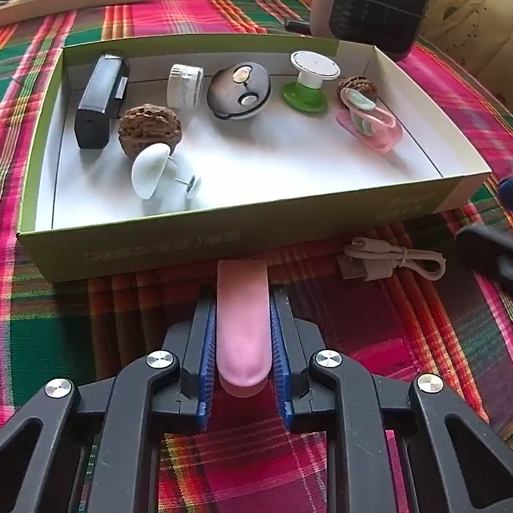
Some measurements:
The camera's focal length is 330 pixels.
Input: Suppose you list the objects from nearest to farthest relative to the camera. Is the flat pink bar listed later than the walnut?
Output: no
Input: If a text caption were centered exactly between the walnut and the green-and-white spool, on which side of the caption would the green-and-white spool be: right or left?
Output: right
Input: Scanning sideways across the image, starting from which edge, right or left, would the pink clip turn up later?
Output: left
Input: In 'the pink clip is ___ the camera than the flat pink bar', which phrase, farther from or closer to, would make the sentence right?
Output: farther from
Input: To touch the walnut and then the pink clip, should the gripper travel to the left or right?
Output: right
